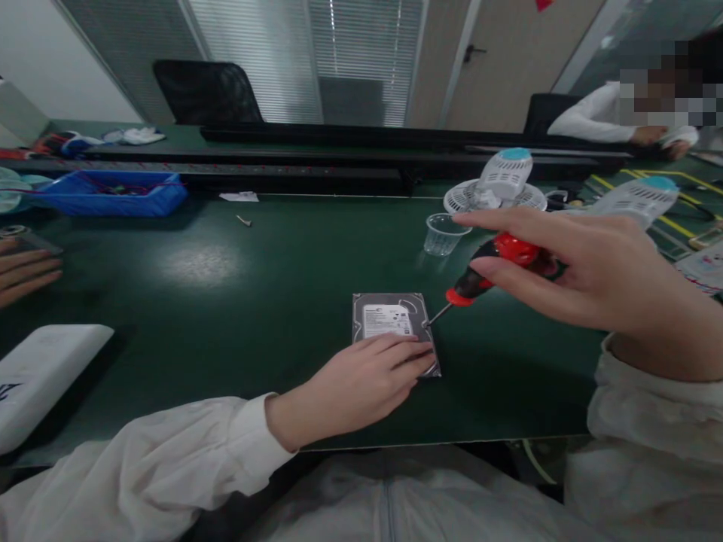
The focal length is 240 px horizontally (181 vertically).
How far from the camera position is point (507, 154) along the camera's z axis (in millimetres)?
430

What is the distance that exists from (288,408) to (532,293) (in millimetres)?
224

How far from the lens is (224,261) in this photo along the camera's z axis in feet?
1.75

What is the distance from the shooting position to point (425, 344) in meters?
0.26

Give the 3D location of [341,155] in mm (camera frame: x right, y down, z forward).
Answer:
(-45, -389, 632)

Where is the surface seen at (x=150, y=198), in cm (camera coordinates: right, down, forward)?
(-38.8, -17.8, 48.3)

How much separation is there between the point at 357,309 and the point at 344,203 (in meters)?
0.39

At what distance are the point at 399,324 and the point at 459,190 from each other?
1.484 feet

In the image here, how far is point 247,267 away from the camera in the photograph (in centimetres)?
54.7

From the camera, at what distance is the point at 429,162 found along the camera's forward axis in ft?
1.98

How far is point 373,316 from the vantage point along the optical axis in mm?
310

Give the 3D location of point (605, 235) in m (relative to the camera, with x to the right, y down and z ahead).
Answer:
(0.114, -0.022, 0.104)

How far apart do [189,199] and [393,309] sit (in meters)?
0.55

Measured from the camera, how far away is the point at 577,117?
0.85m

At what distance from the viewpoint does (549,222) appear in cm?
11.5

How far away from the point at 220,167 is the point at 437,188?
1.669 ft

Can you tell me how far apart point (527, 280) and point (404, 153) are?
68.5 centimetres

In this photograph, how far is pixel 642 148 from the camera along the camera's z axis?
832 mm
